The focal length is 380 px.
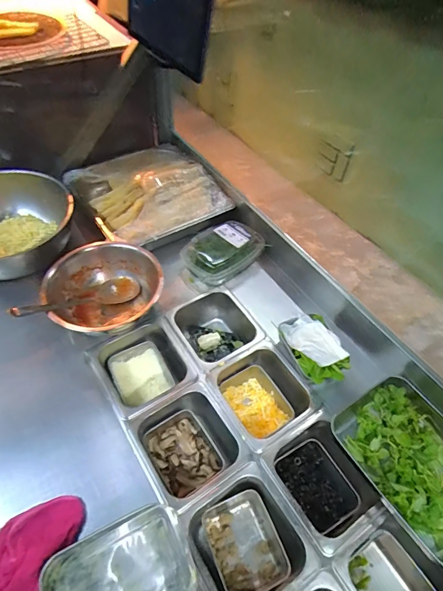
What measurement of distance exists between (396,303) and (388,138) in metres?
0.852

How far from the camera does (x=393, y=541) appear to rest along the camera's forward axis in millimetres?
644

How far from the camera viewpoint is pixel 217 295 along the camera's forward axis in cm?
87.2

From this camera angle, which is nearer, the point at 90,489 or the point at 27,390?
the point at 90,489

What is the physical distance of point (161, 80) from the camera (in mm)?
1025

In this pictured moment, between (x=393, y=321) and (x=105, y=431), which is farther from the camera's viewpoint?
(x=393, y=321)

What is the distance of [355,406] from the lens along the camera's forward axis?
0.671 metres

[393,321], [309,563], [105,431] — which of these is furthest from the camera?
[393,321]

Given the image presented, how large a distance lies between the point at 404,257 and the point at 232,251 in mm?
1447

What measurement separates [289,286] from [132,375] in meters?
0.437

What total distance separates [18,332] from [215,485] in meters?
0.495

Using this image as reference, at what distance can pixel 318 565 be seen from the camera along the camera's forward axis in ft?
1.812

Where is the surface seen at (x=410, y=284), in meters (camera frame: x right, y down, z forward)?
(0.986, -0.055, 1.955)

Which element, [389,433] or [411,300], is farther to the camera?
[411,300]

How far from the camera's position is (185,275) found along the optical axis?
906 millimetres

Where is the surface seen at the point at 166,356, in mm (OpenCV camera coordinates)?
(-120, 135, 834)

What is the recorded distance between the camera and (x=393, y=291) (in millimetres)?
1914

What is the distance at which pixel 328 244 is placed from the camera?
2113mm

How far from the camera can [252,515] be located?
2.223 ft

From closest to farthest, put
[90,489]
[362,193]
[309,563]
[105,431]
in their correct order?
[309,563] < [90,489] < [105,431] < [362,193]

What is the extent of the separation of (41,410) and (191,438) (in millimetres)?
295

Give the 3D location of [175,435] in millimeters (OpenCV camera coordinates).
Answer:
(-88, 270, 732)

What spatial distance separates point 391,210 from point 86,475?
1960 millimetres
